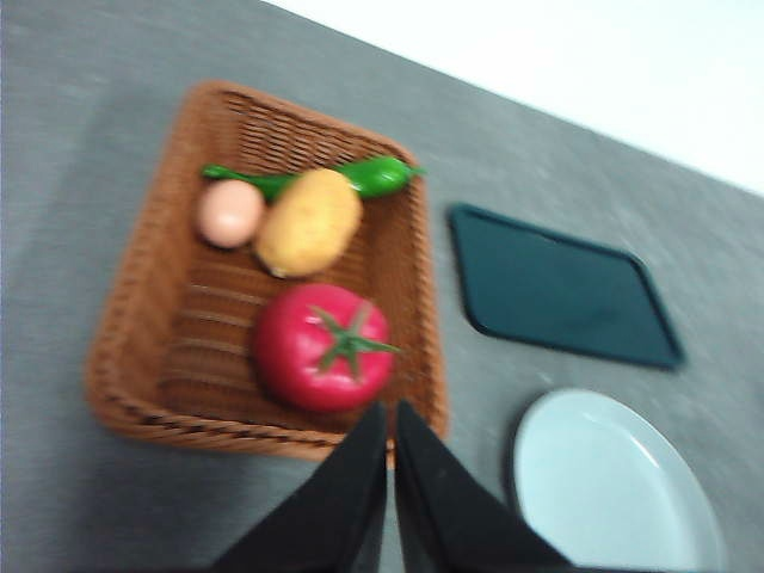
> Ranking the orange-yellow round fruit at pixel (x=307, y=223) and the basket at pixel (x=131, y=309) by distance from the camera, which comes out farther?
orange-yellow round fruit
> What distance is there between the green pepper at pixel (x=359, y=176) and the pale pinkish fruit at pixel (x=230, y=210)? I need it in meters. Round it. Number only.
0.12
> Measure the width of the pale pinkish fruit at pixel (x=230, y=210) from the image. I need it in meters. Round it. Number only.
0.04
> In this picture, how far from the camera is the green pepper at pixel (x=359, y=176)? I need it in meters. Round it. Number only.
0.44
